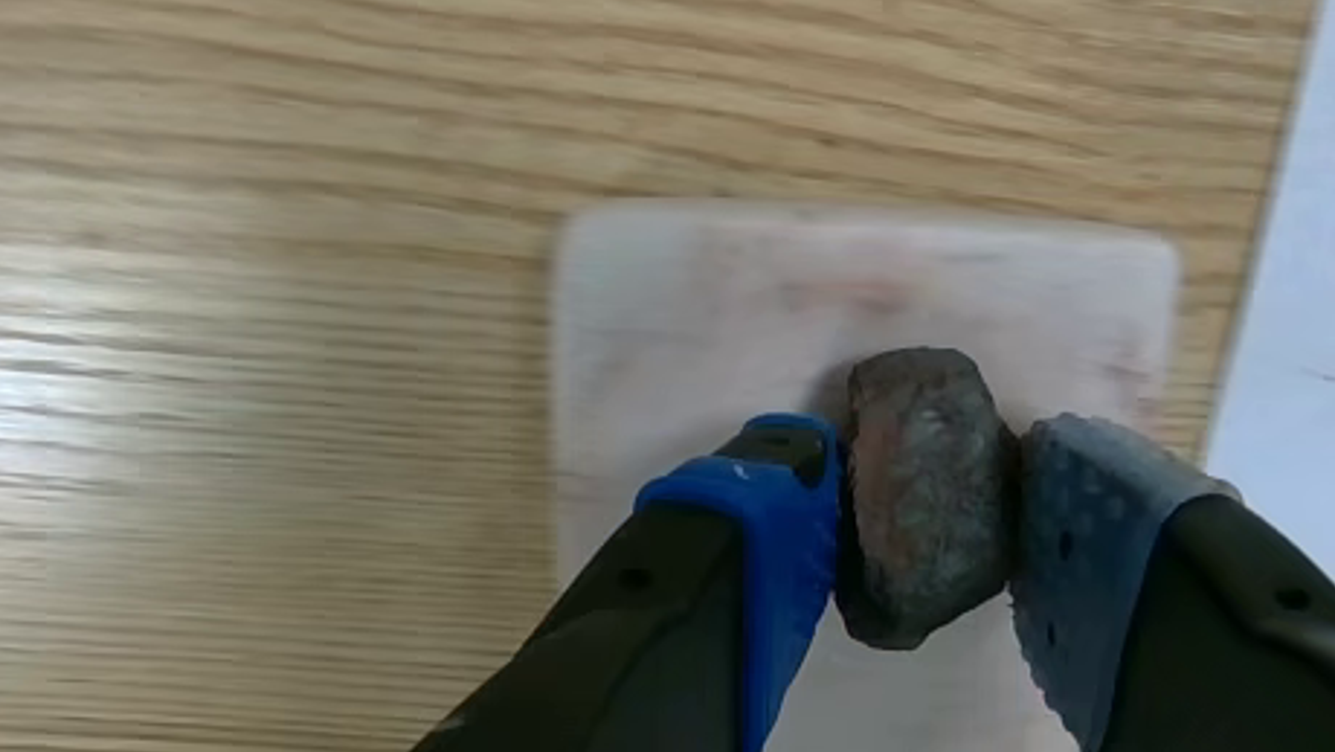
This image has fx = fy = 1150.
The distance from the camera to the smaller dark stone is 0.131 m.
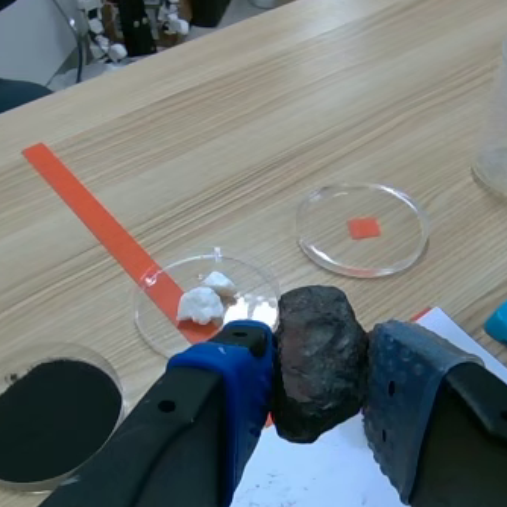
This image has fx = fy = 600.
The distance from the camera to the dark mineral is 0.145 m.
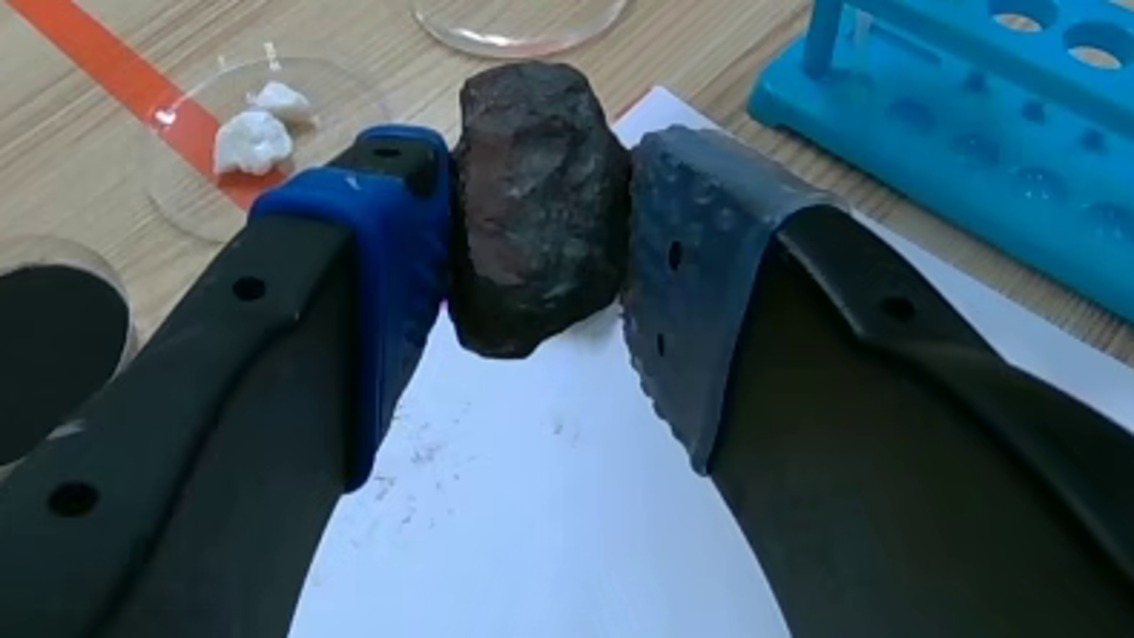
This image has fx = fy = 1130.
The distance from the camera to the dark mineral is 0.144 m.
